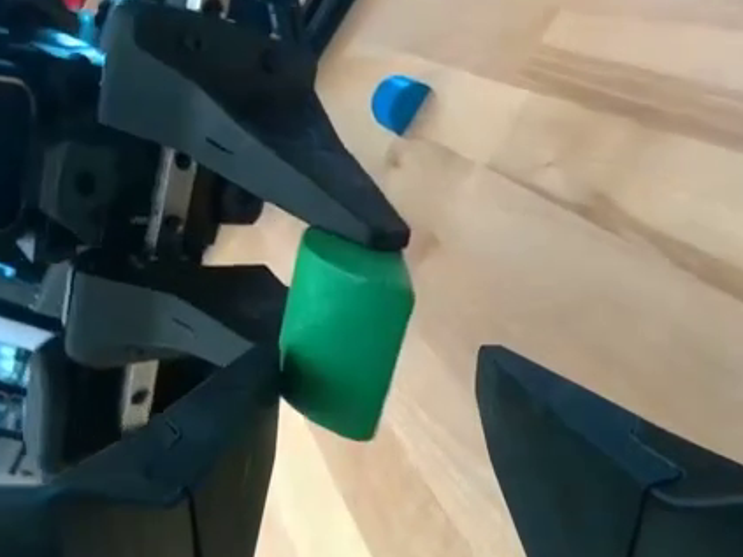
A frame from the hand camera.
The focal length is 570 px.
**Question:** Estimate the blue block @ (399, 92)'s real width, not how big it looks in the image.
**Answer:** 3.4 cm

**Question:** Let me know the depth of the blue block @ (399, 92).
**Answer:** 37.9 cm

